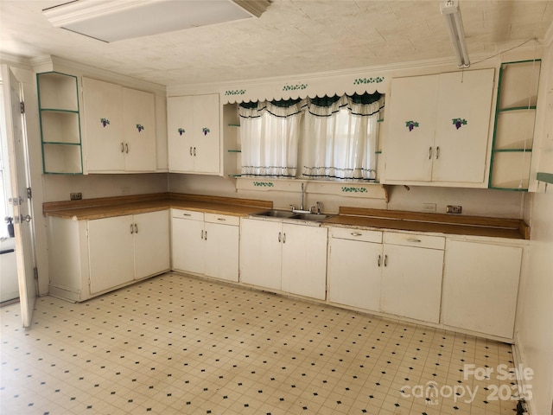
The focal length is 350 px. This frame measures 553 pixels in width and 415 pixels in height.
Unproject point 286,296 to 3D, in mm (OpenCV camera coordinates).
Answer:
(112, 1006, 3955)

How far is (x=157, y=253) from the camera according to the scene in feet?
14.7

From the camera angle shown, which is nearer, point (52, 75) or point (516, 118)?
point (516, 118)

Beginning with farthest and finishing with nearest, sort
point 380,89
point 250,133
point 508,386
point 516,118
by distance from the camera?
point 250,133
point 380,89
point 516,118
point 508,386

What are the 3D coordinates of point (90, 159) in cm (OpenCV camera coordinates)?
(-206, -53, 389)

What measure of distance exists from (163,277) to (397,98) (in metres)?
3.45

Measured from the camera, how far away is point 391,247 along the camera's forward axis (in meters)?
3.29

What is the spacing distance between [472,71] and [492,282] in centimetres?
181

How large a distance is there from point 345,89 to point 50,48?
2.84 meters

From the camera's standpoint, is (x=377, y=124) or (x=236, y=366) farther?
(x=377, y=124)

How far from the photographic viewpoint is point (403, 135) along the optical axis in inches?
133

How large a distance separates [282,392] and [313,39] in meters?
2.60

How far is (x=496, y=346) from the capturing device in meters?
2.96

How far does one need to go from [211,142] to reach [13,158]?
212 centimetres

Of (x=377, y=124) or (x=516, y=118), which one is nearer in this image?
(x=516, y=118)

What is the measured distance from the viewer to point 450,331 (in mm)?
3166

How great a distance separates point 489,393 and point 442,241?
120 cm

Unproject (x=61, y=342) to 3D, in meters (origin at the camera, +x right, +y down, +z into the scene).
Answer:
(-1.76, 1.11, 2.89)

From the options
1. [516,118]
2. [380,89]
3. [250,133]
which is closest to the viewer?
[516,118]

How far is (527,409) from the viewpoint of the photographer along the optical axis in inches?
85.2

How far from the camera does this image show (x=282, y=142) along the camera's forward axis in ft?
14.0

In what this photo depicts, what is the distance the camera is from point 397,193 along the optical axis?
3.77 m

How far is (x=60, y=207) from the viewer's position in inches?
156
